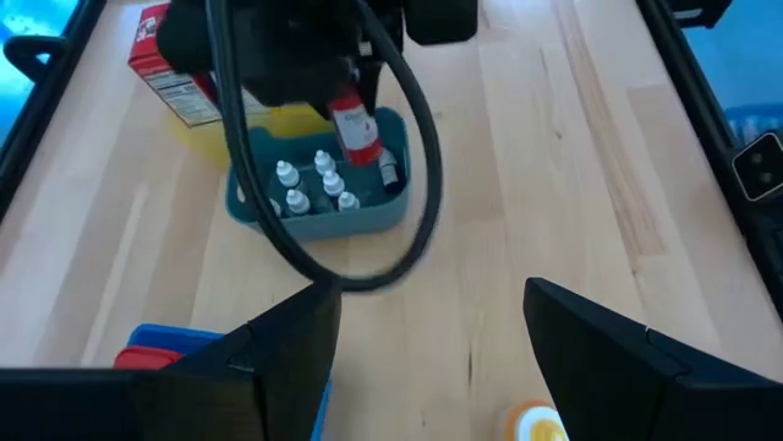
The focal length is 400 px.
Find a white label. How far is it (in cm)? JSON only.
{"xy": [357, 126], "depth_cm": 29.9}
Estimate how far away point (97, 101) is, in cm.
48.9
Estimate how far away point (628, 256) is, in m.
0.327
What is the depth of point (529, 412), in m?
0.204
